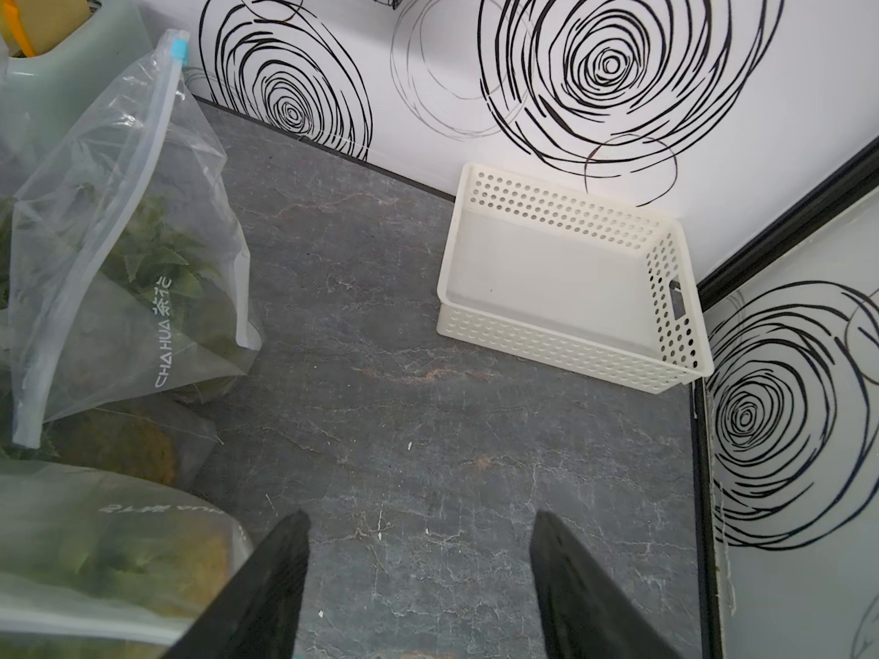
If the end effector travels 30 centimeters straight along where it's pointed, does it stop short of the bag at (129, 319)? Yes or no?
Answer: no
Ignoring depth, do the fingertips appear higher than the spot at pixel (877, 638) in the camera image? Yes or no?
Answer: yes
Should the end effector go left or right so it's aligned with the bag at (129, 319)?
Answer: left
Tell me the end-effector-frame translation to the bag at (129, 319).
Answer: left 18.7 centimeters / down 2.6 centimeters / forward 15.3 centimeters
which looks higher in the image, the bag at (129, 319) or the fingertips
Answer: the bag at (129, 319)
